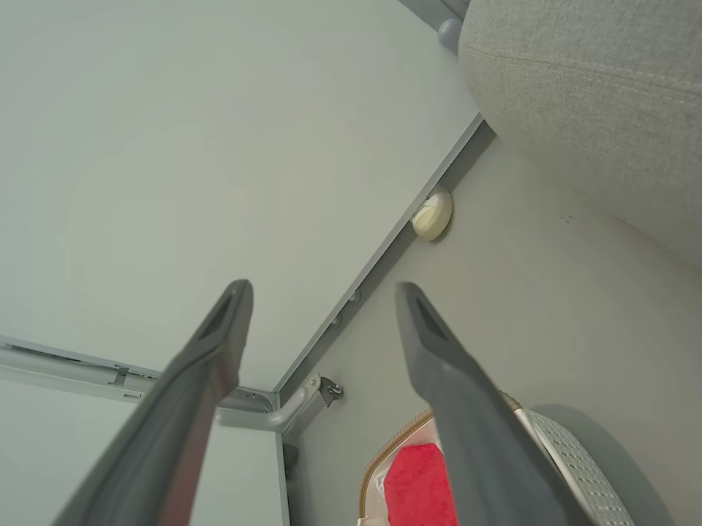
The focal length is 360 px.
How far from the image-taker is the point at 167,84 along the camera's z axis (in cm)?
53.7

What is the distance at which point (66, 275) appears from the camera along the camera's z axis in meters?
0.663

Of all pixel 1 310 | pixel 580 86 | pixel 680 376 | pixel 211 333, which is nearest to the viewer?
pixel 211 333

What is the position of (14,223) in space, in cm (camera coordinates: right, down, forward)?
(-60.9, -7.3, 57.7)

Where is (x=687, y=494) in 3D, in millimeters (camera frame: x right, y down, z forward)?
(326, 225, 364)

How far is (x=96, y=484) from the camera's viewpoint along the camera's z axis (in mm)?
53

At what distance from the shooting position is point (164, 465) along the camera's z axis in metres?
0.059

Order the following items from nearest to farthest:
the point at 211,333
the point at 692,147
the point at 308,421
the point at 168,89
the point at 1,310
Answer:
the point at 211,333 → the point at 692,147 → the point at 168,89 → the point at 1,310 → the point at 308,421

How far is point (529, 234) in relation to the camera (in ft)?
2.013

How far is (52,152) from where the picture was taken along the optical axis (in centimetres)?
53.7

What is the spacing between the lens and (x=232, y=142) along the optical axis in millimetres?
612

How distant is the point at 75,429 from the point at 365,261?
685mm

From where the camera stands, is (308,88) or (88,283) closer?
(308,88)

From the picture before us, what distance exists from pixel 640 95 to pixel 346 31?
48.0 centimetres

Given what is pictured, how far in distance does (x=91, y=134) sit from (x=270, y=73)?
0.313 metres

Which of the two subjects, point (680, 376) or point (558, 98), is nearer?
point (558, 98)

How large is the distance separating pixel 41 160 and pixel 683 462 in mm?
937

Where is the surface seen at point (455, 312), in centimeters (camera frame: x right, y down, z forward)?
(18.9, 9.0, 67.8)

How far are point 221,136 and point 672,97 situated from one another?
581 millimetres

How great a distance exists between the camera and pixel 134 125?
554 mm

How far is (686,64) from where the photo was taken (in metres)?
0.179

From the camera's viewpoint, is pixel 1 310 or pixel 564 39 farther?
pixel 1 310

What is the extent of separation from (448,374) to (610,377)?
1.587ft
